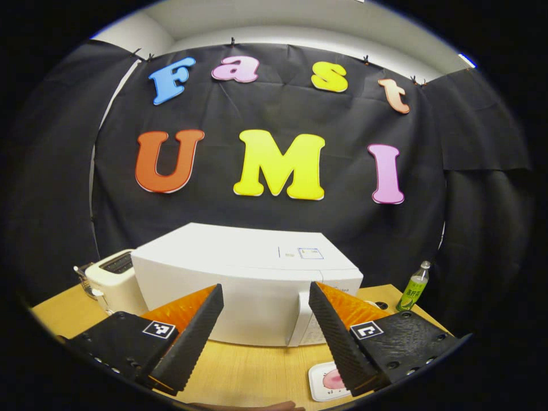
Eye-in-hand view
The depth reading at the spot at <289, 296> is 239 millimeters.
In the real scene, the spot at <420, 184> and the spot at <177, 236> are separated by 971 millimeters, point to point.
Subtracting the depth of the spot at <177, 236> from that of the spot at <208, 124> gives 256 millimeters.
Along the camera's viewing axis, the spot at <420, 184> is 648 millimeters out.
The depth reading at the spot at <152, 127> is 597 millimeters.
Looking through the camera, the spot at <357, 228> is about 661 millimeters away.
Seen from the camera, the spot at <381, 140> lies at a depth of 663 millimeters.
